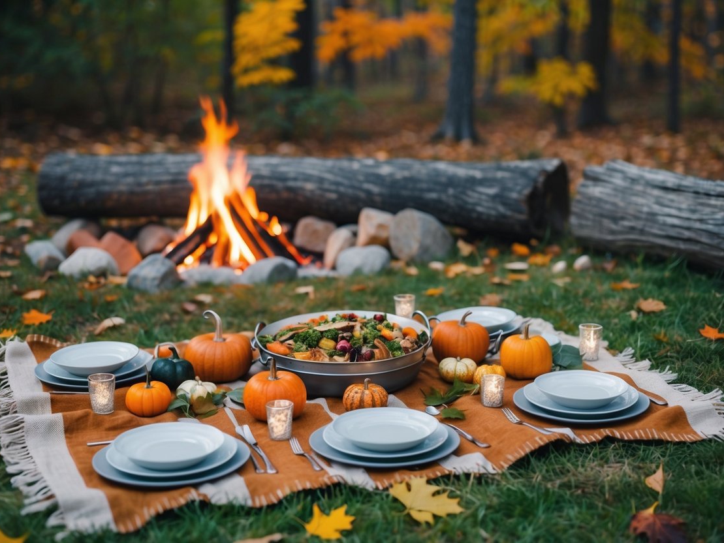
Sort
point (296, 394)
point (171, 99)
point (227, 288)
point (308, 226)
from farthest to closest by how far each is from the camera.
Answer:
point (171, 99), point (308, 226), point (227, 288), point (296, 394)

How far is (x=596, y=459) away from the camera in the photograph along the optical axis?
109 inches

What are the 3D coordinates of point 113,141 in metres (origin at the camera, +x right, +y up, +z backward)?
(-4.04, 2.11, -11.54)

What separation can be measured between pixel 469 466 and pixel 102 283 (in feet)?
11.9

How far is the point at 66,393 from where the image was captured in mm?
3265

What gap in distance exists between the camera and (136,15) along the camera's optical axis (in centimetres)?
1141

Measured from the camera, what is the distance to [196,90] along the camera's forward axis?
16428 millimetres

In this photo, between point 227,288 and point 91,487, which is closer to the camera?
point 91,487

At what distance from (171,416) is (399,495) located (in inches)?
46.4

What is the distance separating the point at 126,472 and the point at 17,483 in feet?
1.38

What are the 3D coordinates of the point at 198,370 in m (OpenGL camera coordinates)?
(-0.81, -0.49, -3.51)

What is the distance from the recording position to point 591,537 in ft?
7.52

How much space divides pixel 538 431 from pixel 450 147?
347 inches

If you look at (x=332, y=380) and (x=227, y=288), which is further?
(x=227, y=288)

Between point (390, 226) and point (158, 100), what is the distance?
869cm

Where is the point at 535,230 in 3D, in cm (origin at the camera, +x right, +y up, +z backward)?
(147, 35, -603)

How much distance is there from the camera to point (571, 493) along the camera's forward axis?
2.56m

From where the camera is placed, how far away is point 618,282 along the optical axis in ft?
16.9

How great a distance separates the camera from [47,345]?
12.8ft

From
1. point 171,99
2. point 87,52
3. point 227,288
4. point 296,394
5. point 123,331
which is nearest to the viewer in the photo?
point 296,394

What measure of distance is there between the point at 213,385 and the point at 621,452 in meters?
1.81

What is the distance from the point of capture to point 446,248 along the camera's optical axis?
6134 mm
